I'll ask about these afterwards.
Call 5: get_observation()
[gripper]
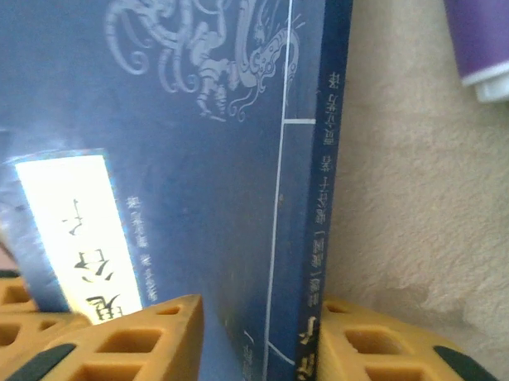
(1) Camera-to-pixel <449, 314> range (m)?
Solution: 0.077
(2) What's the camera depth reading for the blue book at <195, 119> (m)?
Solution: 0.092
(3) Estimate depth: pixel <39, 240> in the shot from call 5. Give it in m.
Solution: 0.118
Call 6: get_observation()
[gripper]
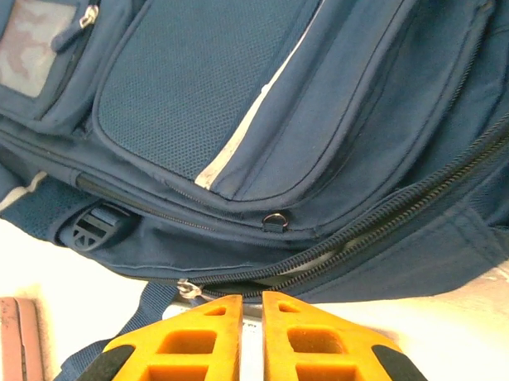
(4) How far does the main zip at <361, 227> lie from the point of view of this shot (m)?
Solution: 0.122
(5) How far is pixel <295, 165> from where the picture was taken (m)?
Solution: 0.150
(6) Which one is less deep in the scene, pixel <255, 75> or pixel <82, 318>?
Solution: pixel <255, 75>
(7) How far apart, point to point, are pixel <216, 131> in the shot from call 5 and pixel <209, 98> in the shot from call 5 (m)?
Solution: 0.009
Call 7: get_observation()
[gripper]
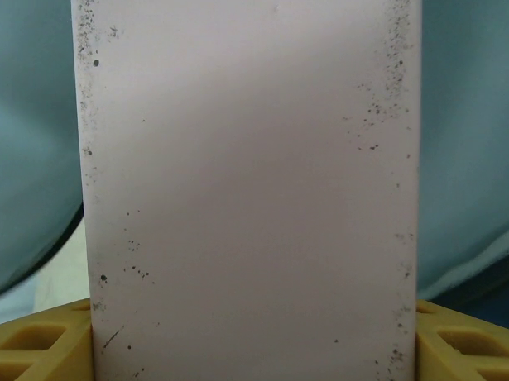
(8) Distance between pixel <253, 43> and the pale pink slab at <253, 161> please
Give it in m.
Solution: 0.023
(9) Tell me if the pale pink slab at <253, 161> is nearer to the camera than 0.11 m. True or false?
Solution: True
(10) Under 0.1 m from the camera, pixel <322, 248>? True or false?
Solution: True
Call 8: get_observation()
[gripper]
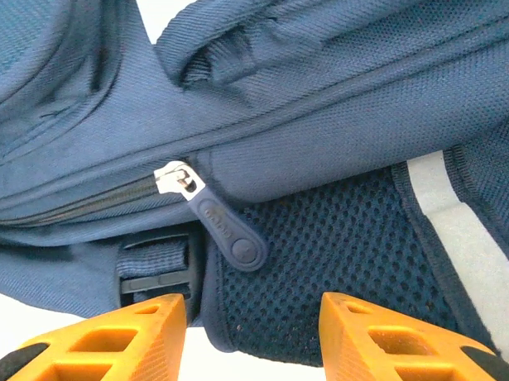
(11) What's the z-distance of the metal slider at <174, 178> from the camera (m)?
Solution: 0.101
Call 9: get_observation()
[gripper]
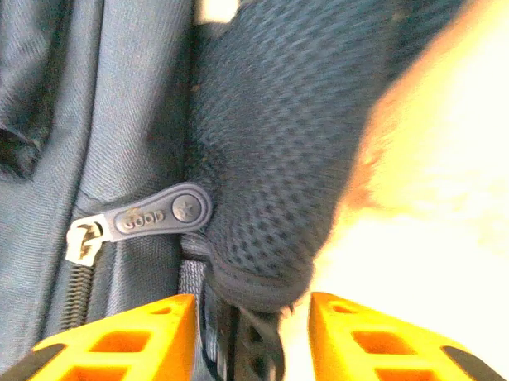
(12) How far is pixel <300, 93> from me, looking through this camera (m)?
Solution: 0.082
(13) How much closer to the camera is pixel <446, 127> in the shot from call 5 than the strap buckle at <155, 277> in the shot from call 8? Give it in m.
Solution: 0.046
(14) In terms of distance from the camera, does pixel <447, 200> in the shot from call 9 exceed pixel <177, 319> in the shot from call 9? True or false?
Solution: True
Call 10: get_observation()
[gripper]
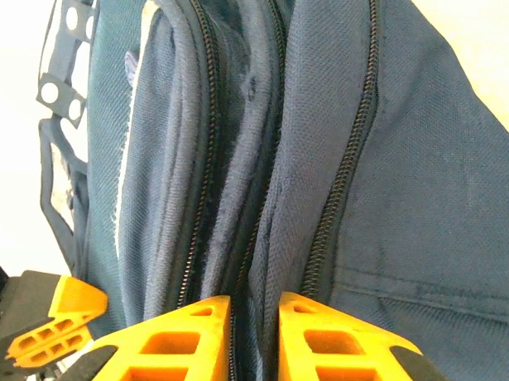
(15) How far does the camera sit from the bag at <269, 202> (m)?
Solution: 0.092
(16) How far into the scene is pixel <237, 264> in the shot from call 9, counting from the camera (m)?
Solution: 0.089
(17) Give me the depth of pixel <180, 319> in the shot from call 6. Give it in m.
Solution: 0.074
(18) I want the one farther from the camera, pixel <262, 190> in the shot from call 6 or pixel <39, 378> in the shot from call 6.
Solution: pixel <39, 378> in the shot from call 6
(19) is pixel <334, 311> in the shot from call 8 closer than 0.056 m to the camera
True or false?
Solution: False
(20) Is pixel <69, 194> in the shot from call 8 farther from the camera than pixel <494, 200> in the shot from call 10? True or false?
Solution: False
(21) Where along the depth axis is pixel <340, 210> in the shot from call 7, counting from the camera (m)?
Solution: 0.064
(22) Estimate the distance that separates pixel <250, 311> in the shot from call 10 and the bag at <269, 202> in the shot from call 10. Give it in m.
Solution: 0.031
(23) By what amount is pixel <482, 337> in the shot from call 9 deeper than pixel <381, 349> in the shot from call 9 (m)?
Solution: 0.029
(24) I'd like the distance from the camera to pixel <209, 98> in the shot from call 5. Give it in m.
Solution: 0.088
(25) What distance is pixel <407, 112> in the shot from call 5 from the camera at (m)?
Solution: 0.072
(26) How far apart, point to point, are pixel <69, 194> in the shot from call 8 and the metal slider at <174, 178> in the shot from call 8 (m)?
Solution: 0.041
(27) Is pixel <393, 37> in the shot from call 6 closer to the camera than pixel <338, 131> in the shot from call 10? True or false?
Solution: False
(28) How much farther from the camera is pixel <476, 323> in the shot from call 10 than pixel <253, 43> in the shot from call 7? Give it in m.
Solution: 0.089
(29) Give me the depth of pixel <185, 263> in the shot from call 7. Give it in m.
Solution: 0.066
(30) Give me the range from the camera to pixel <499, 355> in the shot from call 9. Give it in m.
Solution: 0.100
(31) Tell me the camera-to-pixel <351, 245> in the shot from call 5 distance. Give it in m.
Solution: 0.086
